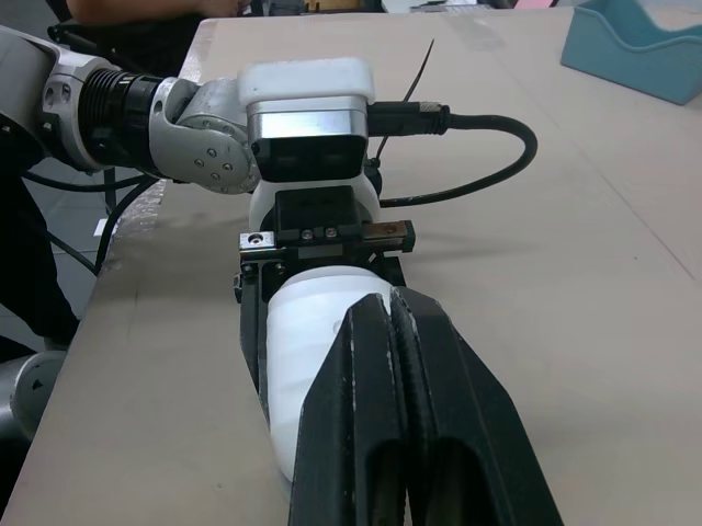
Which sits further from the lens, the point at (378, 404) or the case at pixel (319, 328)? The case at pixel (319, 328).
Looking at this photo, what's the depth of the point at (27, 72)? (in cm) 23.5 cm.
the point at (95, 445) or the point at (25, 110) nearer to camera The point at (95, 445).
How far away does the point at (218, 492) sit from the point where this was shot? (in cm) 18.7 cm.
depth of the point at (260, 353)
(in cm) 16.0 cm.
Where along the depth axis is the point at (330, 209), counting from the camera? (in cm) 18.9 cm.
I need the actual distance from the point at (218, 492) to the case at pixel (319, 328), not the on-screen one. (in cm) 11.4 cm.
